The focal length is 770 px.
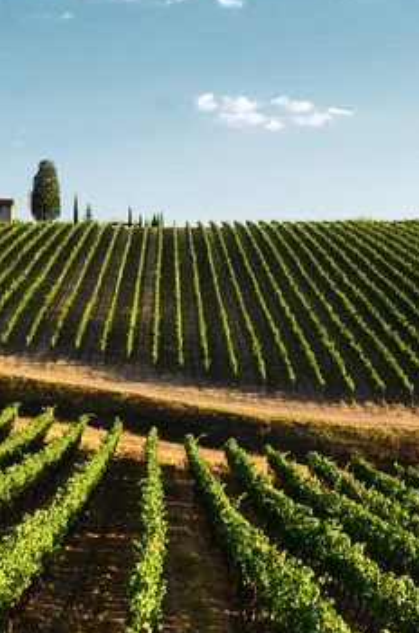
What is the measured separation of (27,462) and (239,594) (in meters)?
11.1

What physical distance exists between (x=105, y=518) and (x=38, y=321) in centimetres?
3188

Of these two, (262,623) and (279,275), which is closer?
(262,623)

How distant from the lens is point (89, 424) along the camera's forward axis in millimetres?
45130

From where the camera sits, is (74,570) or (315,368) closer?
(74,570)

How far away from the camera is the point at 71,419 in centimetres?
4496

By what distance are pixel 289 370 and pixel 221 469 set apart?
52.9 feet

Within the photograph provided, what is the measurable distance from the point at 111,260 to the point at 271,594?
61.4m

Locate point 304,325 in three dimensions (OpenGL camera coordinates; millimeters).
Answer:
(7267, -712, -59377)

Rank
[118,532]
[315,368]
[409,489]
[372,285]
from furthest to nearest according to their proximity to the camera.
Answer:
[372,285], [315,368], [409,489], [118,532]

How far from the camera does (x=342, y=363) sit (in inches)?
2033

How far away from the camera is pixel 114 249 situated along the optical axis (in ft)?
262

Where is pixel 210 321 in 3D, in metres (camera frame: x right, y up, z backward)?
(0.07, -0.45, -61.05)

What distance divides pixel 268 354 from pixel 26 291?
73.4ft

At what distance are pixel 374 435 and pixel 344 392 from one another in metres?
7.75

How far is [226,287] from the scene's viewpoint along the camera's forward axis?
69000 millimetres

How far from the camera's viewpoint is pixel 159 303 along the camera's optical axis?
6464 cm

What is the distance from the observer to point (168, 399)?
151ft

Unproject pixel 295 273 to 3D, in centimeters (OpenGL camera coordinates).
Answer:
(800, 402, -7242)

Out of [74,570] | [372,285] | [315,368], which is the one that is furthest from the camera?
[372,285]

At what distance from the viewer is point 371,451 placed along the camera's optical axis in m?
41.5

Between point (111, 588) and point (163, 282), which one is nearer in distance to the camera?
point (111, 588)

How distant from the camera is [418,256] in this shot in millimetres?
75593
